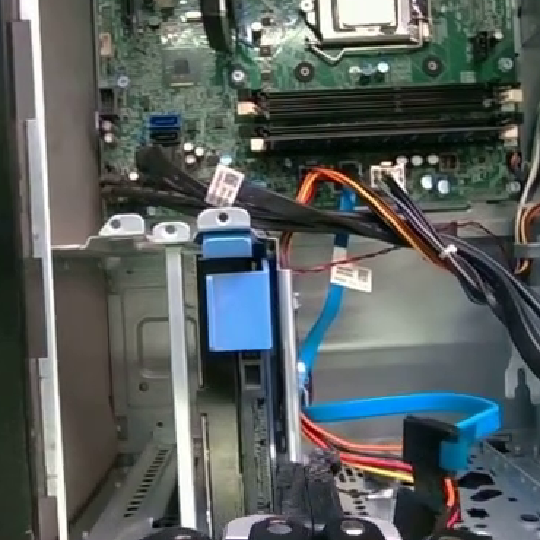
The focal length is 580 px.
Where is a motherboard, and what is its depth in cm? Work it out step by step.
Pixel: (280, 40)
Opposite edges: (99, 56), (515, 56)
Apparent size = 515 − 99 = 416 px
Physical size ≈ 24.2 cm
Depth = focal length × physical size / apparent size = 580 × 24.2 / 416 = 33.7 cm
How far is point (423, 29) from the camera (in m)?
0.33
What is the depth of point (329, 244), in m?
0.31
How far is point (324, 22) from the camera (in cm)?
33.1
